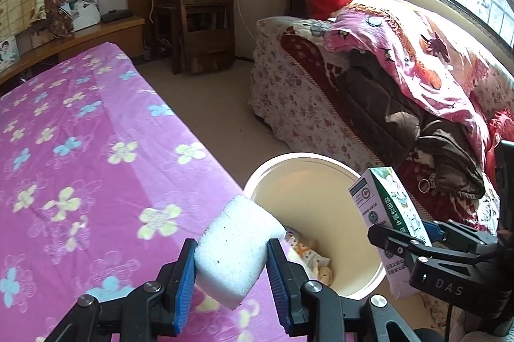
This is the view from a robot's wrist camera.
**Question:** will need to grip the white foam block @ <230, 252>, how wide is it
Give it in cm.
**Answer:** 4 cm or so.

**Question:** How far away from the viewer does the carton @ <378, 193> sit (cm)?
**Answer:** 16 cm, roughly.

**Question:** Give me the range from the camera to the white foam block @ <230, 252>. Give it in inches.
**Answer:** Approximately 4 in.

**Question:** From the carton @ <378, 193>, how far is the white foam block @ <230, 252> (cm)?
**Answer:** About 14 cm, straight-line.

